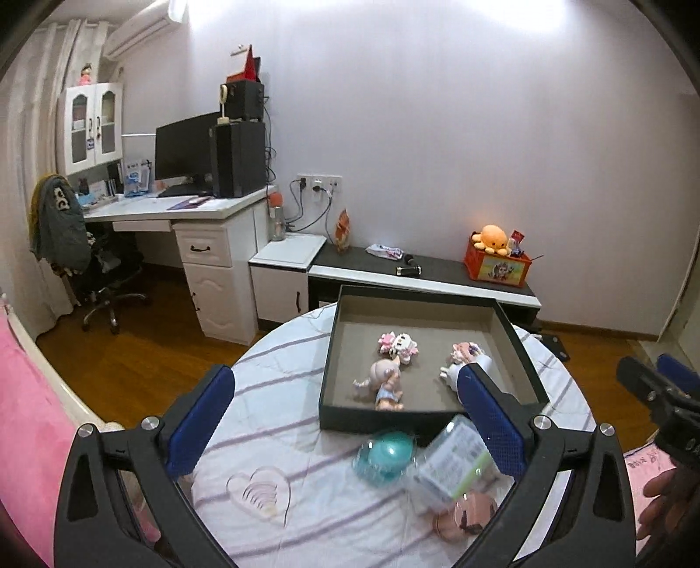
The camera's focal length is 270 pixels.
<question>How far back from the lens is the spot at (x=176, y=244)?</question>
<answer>Relative to the camera, the spot at (x=176, y=244) sits at a depth of 176 centimetres.</answer>
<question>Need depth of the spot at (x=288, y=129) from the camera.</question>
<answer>Relative to the camera, the spot at (x=288, y=129) sits at a depth of 126 centimetres.</answer>
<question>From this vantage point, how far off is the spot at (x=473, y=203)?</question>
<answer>The distance between the lens and the spot at (x=473, y=203) is 129 centimetres.</answer>
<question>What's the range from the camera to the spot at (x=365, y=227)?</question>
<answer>The spot at (x=365, y=227) appears at a camera distance of 147 centimetres.</answer>
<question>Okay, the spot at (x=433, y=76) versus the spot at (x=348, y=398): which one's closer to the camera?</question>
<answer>Between the spot at (x=433, y=76) and the spot at (x=348, y=398), the one more in the foreground is the spot at (x=348, y=398).</answer>
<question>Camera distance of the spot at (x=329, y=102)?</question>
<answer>The camera is separated from the spot at (x=329, y=102) by 115 centimetres.</answer>
